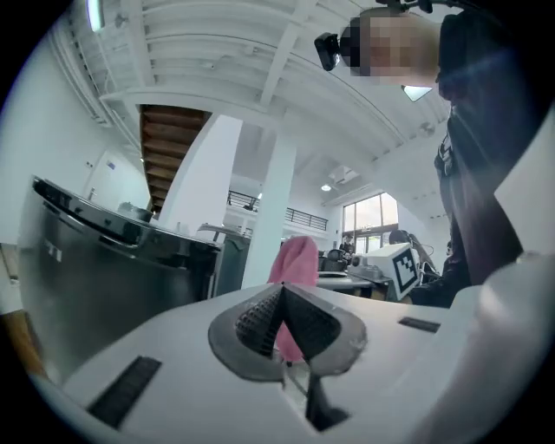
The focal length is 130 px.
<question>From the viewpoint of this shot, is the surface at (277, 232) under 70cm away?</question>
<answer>No.</answer>
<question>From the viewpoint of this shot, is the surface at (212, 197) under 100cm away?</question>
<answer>No.</answer>
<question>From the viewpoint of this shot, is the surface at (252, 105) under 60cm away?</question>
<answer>No.</answer>
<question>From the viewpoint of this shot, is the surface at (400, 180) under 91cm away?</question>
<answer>No.</answer>
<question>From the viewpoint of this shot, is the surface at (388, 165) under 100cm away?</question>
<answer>No.</answer>
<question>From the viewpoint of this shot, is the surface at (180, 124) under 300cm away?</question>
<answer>Yes.</answer>
